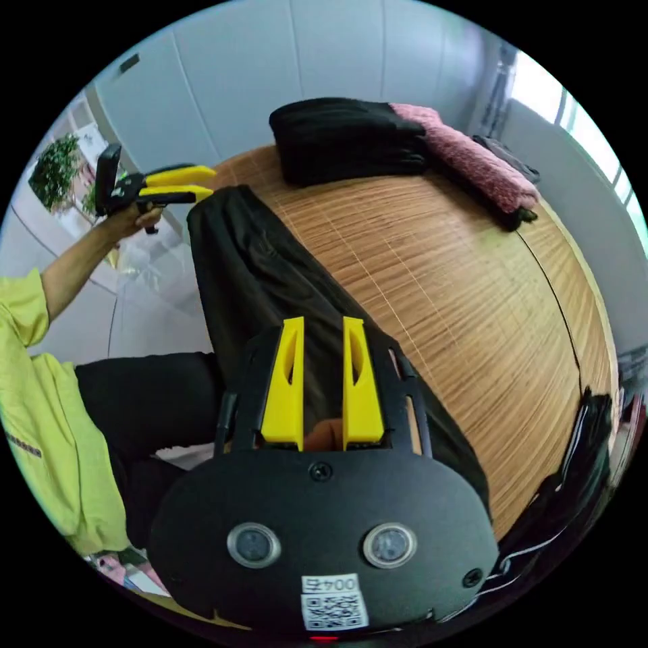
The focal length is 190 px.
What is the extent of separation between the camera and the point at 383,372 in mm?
80

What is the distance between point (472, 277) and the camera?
28.3cm

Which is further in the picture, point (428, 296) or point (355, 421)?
point (428, 296)

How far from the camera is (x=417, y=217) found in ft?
1.09

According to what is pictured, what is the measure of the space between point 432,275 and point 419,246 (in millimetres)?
67

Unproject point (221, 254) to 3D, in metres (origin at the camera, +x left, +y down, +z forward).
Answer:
(0.183, -0.134, 0.286)

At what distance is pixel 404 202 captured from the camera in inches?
13.70

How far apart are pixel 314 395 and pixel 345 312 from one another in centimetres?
11.3

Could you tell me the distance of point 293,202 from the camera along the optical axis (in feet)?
1.18

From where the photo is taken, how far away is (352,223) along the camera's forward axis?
13.05 inches

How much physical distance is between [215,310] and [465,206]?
61.8 cm

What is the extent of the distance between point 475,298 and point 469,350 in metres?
0.10

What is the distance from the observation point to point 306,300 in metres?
0.25

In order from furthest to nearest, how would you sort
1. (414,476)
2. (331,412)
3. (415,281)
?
1. (415,281)
2. (331,412)
3. (414,476)

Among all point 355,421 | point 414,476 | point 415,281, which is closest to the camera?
point 414,476

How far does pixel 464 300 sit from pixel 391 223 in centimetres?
20.5

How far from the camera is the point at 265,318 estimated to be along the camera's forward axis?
0.24 m

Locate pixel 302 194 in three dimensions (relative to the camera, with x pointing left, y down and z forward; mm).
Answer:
(53, -315, 368)

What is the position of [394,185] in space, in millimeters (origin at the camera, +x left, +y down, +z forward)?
(-172, -362, 370)

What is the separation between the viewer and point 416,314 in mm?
269

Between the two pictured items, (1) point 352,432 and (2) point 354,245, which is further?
(2) point 354,245

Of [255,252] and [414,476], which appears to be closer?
[414,476]

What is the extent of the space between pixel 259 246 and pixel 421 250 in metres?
0.29
